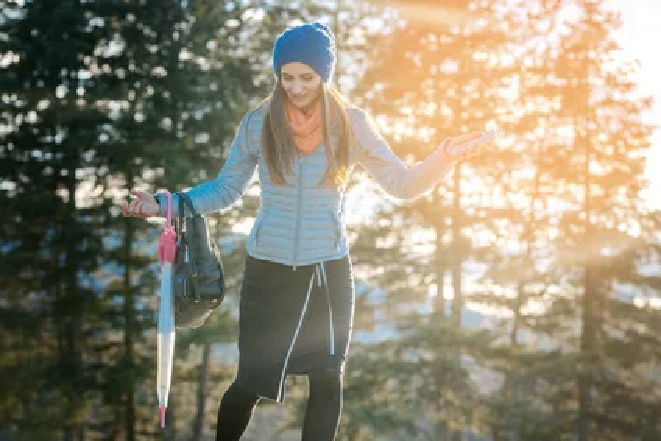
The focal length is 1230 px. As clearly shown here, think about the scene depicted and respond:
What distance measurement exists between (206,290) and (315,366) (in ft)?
2.14

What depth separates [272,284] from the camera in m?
6.11

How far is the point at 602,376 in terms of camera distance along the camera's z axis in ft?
95.6

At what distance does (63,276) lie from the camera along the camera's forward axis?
2937 centimetres

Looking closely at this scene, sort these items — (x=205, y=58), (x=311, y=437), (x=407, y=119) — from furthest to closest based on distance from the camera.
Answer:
(x=205, y=58) > (x=407, y=119) > (x=311, y=437)

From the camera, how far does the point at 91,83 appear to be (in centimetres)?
2987

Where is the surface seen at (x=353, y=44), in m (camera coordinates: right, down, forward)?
(0.54, -4.19, 29.47)

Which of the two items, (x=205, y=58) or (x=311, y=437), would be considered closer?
(x=311, y=437)

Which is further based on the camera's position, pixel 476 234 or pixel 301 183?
pixel 476 234

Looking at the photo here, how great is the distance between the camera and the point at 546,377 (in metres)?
28.1

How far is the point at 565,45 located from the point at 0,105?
12.9m

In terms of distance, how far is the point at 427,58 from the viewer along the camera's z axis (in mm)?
26061

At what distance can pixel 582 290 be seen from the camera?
97.6 ft

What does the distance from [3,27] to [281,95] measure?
2511 cm

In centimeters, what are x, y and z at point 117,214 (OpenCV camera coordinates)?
(-505, -15, 2921)

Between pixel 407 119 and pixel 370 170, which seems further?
pixel 407 119

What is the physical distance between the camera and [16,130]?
2927cm

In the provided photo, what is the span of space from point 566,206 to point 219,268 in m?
23.3

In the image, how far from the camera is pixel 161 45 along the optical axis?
3080cm

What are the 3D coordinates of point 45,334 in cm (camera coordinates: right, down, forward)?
(-694, 277, 2992)

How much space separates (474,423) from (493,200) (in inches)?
190

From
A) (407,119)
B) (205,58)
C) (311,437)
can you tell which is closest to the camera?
(311,437)

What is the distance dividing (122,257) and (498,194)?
9.20m
